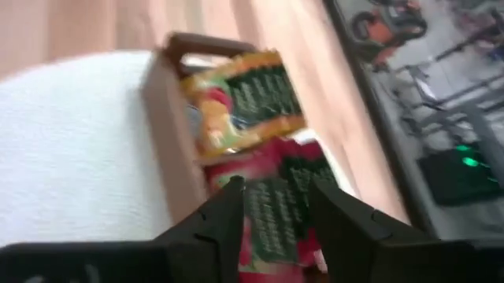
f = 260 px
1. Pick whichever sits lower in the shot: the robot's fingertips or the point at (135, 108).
the robot's fingertips
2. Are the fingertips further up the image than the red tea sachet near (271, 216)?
yes
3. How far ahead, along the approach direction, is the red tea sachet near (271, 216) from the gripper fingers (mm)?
20 millimeters
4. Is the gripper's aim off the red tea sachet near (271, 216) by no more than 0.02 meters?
no
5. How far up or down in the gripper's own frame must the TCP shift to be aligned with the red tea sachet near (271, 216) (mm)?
30 millimeters down
